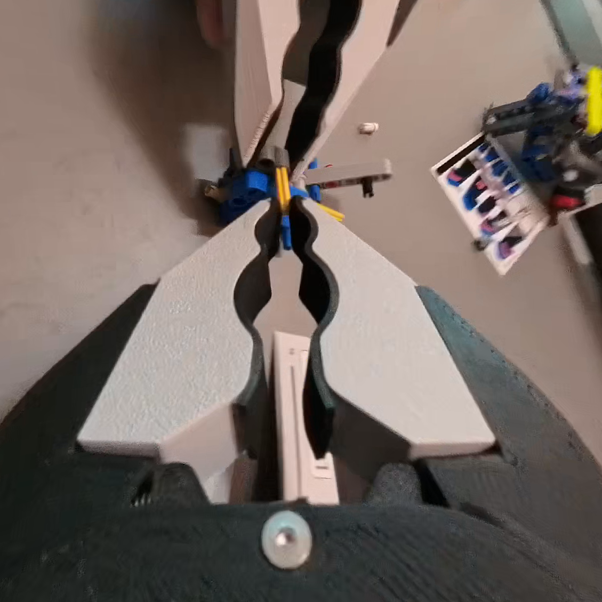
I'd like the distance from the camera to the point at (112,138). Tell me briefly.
The camera is separated from the point at (112,138) by 0.160 metres.
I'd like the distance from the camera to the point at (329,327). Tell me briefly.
The camera is separated from the point at (329,327) by 0.085 metres.
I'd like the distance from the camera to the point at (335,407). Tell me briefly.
The camera is separated from the point at (335,407) by 0.073 metres.
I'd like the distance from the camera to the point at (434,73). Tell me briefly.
The camera is separated from the point at (434,73) by 0.288 metres.
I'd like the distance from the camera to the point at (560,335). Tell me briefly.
The camera is separated from the point at (560,335) by 0.282 metres.
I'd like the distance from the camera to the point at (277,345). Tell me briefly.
The camera is separated from the point at (277,345) by 0.178 metres.
